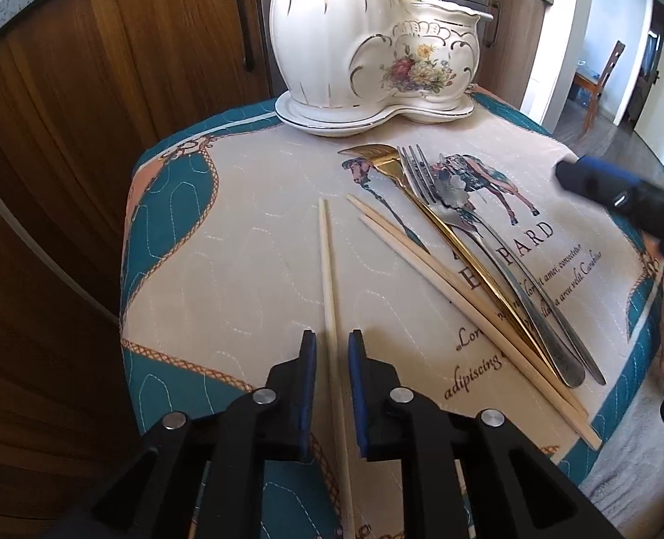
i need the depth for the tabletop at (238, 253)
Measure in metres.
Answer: 0.159 m
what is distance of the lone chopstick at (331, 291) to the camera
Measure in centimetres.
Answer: 14.6 cm
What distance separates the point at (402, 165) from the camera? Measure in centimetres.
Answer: 18.3 cm
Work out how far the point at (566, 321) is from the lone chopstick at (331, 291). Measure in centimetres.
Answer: 14.1 cm
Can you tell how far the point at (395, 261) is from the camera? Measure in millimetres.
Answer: 155 mm
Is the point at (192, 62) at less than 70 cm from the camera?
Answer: yes
